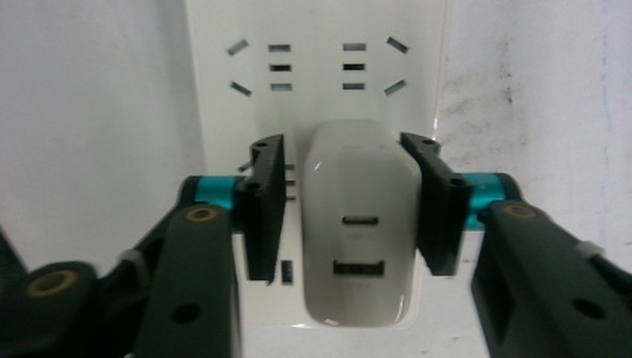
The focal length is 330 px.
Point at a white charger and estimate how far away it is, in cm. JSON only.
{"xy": [361, 182], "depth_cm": 8.4}
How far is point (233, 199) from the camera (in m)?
0.082
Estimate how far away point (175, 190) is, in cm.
16.1
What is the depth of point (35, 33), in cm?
14.0
